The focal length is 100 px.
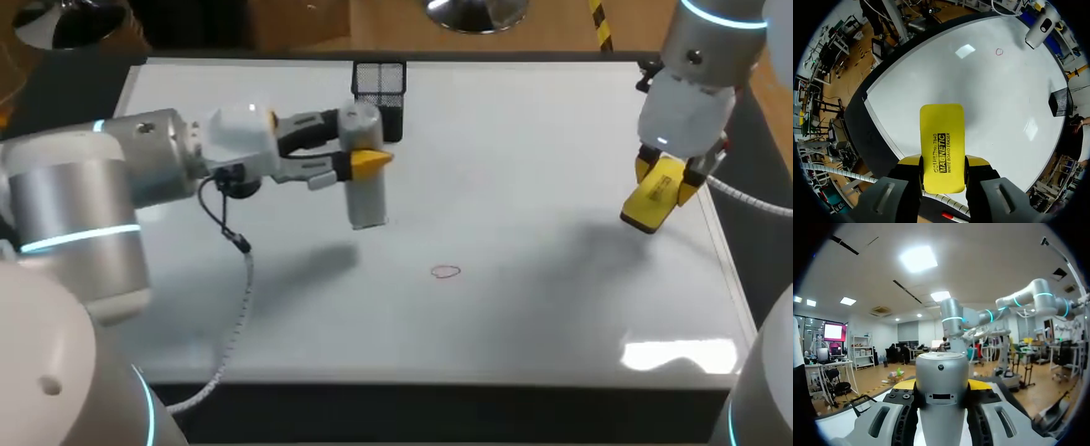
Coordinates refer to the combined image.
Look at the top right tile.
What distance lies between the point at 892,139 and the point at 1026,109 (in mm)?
343

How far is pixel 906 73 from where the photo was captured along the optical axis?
20.6 cm

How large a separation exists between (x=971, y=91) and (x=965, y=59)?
0.277 feet

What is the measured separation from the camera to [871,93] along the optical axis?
20.5 cm

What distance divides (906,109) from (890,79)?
93 mm

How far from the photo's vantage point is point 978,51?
8.21 inches

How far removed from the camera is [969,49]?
0.210m

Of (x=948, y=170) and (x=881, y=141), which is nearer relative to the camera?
(x=948, y=170)

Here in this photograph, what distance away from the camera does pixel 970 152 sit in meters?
0.187

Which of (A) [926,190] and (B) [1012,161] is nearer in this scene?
(A) [926,190]

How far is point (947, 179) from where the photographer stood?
0.083m

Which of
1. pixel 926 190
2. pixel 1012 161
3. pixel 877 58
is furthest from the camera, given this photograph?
pixel 877 58

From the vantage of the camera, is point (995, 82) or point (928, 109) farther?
point (995, 82)

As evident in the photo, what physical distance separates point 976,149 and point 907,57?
276 millimetres

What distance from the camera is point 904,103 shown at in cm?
20.0

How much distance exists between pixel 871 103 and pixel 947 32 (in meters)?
0.295

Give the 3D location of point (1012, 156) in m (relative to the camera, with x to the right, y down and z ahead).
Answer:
(0.169, 0.107, 0.182)

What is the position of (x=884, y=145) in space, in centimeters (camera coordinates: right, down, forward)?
(-14.2, 7.6, 19.4)

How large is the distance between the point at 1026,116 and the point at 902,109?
31.1 centimetres

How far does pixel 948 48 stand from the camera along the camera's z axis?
0.211 metres

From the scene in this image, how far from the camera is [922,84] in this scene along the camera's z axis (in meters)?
0.203

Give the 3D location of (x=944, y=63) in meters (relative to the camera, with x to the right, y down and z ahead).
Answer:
(0.000, -0.117, 0.206)

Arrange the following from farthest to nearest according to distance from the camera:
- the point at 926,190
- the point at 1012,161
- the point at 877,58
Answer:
the point at 877,58, the point at 1012,161, the point at 926,190
